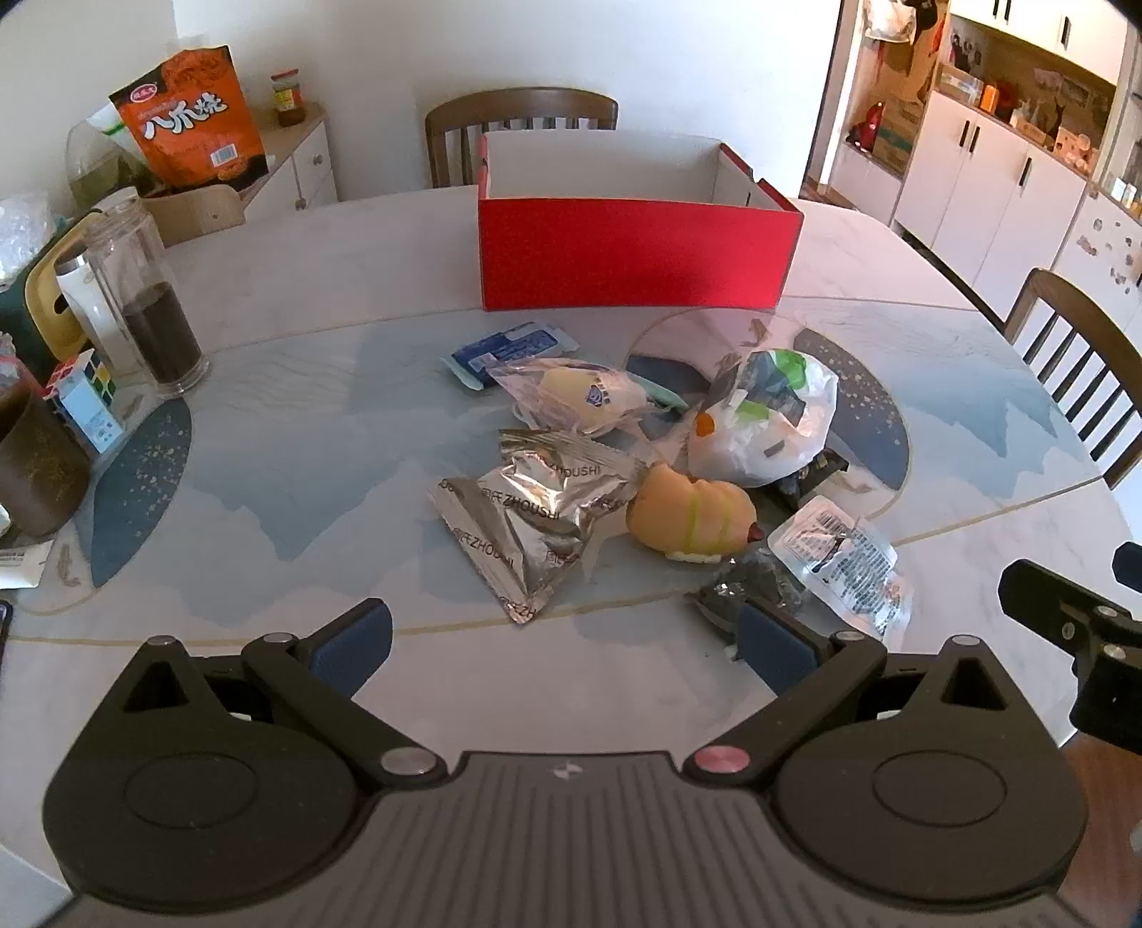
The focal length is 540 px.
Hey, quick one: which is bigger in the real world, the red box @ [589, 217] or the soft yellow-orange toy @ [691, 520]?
the red box
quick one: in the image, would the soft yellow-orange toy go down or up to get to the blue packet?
up
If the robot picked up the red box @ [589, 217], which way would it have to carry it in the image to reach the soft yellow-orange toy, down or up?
down
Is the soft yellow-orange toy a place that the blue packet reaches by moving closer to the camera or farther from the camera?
closer
